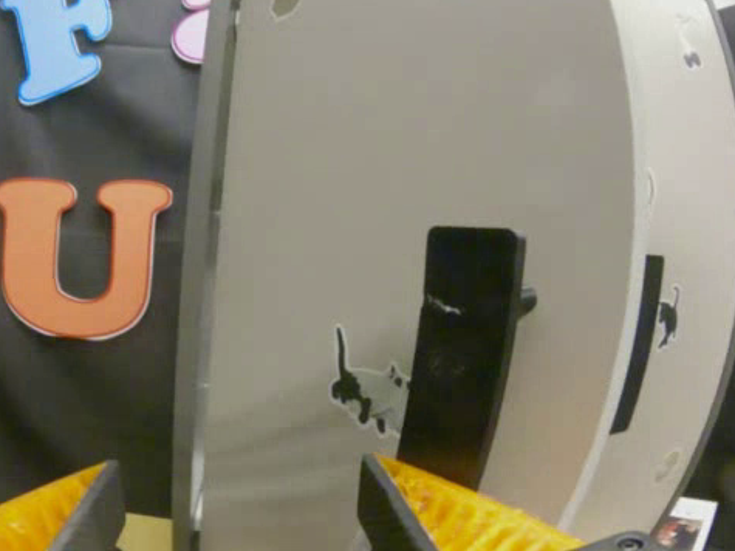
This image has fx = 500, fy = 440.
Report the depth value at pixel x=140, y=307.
Roughly 79.1 centimetres
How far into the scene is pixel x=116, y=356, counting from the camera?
Roughly 78.6 centimetres
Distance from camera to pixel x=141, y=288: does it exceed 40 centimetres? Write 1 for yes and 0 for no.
1
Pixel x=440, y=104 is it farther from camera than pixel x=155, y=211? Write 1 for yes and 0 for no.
0
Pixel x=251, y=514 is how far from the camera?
Roughly 29.3 centimetres
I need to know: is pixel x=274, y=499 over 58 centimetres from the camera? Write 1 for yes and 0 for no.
0
